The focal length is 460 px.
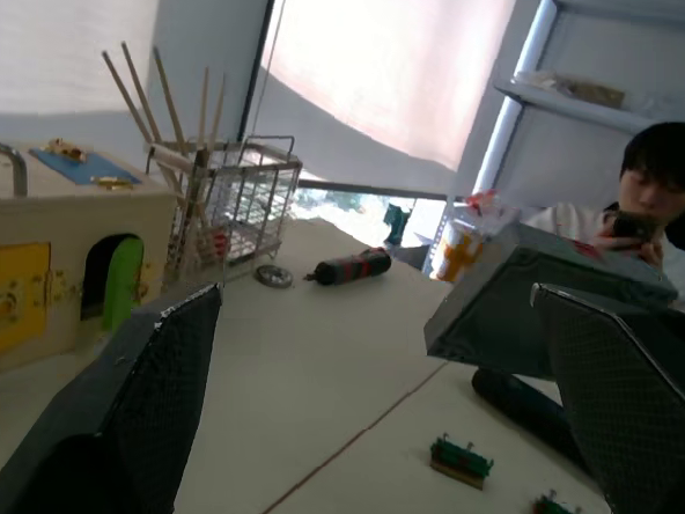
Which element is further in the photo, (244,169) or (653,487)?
(244,169)

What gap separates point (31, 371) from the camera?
332 mm

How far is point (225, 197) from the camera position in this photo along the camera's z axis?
48.9 cm

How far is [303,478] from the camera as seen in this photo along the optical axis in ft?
1.017

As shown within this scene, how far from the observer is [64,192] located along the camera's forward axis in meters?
0.318

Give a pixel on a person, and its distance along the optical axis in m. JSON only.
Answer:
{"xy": [660, 205], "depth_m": 0.893}

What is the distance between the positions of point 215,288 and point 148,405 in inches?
1.48

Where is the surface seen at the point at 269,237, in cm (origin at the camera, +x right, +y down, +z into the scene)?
(-9.9, -2.6, 61.1)

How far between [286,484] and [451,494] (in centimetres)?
12.4

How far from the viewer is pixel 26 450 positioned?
5.6 cm

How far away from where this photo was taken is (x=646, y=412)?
67 mm

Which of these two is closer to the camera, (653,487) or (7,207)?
(653,487)

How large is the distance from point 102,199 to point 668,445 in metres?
0.364

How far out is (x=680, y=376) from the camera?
64 mm

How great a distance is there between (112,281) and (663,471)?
0.373 metres

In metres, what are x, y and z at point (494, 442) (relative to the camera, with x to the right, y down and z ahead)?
(0.134, 0.164, 0.401)

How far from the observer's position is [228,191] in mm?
486

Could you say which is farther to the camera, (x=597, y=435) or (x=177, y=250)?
(x=177, y=250)
